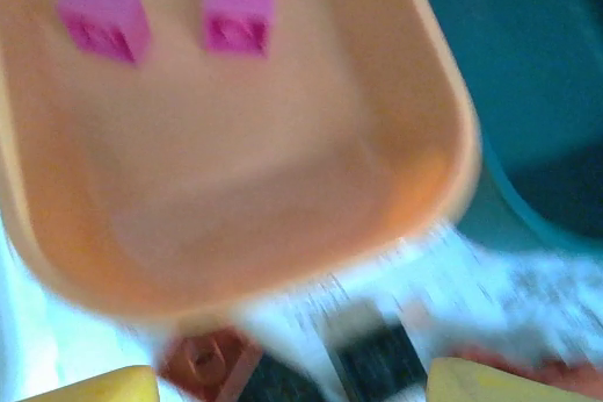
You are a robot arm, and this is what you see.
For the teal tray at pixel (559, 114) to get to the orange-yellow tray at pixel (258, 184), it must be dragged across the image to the left.
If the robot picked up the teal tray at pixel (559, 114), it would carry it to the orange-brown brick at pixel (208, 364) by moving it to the left in the frame.
